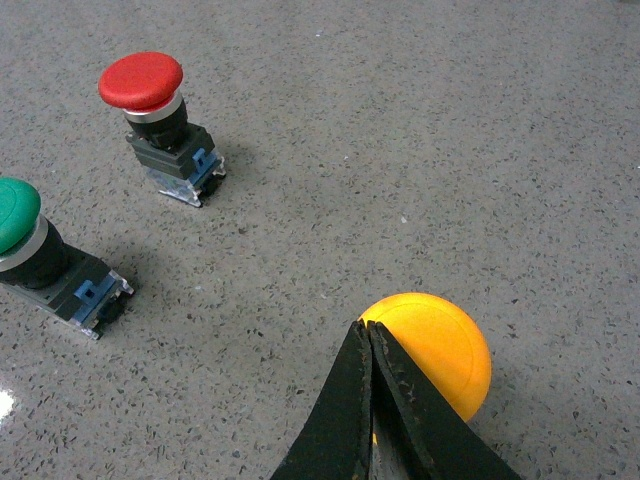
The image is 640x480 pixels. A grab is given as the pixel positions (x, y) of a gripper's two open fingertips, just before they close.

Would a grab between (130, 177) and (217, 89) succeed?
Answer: Yes

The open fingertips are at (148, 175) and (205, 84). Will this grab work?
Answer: Yes

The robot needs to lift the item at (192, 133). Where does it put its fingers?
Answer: [[103, 144], [215, 102]]

